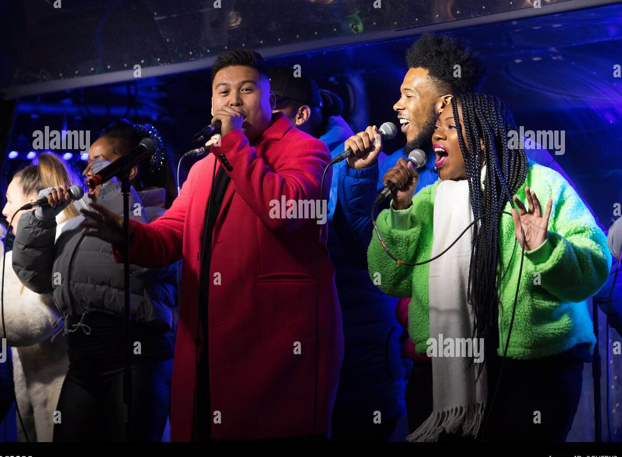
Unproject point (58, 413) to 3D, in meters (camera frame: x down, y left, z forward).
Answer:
(0.72, 0.98, 3.01)

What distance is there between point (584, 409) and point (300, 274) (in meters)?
1.49

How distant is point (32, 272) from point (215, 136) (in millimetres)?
1096

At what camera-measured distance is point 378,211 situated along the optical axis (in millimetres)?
3250

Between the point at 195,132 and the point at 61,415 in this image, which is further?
the point at 195,132

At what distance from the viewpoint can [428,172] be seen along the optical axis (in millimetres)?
3024

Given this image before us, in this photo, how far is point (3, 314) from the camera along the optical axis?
3.25 m

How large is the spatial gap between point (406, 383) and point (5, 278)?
1.76m

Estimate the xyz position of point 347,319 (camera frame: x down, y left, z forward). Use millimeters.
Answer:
(370, -150, 3176)

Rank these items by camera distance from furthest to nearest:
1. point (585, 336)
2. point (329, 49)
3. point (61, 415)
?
1. point (329, 49)
2. point (61, 415)
3. point (585, 336)

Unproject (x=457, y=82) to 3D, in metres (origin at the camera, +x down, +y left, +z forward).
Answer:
(-0.54, -0.54, 2.90)

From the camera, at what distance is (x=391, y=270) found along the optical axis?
8.55ft

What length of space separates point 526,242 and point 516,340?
1.01 ft

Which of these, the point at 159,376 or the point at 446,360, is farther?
the point at 159,376

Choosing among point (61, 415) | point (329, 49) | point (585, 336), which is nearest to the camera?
point (585, 336)

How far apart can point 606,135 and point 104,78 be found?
2.36 meters

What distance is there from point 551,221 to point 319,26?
1597mm

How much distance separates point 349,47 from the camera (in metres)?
3.48

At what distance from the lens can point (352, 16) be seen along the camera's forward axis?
3467 mm

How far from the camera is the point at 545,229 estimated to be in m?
2.21

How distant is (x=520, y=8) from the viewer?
315 cm

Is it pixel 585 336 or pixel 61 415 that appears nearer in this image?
pixel 585 336

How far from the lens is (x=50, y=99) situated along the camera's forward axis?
3927 millimetres
